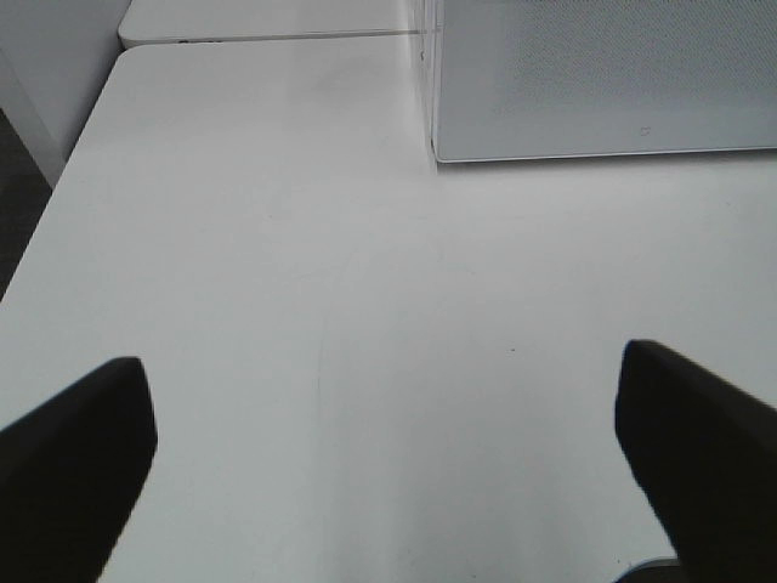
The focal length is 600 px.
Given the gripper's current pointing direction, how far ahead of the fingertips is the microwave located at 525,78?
around 39.8 centimeters
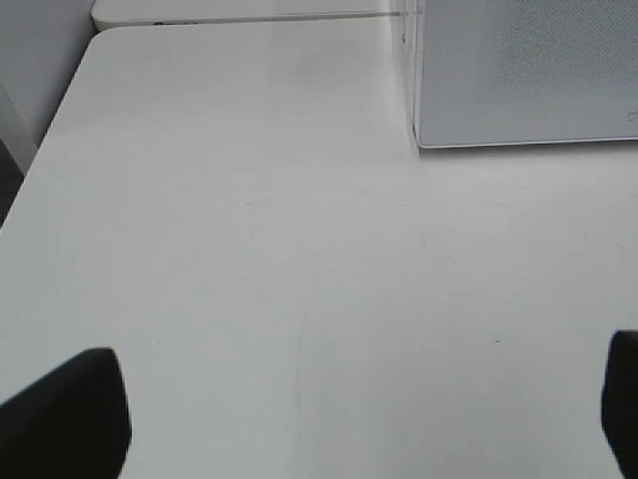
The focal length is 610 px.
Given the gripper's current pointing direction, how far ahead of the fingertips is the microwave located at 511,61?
around 39.8 centimeters
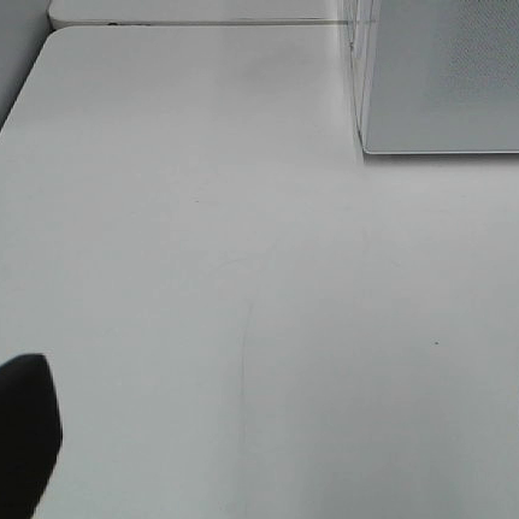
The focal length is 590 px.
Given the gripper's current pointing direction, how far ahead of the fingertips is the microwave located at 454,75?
around 38.4 centimeters
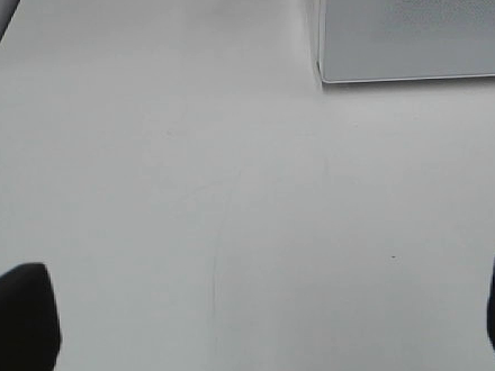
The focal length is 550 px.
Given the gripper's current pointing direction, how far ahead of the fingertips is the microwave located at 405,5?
around 39.8 centimeters
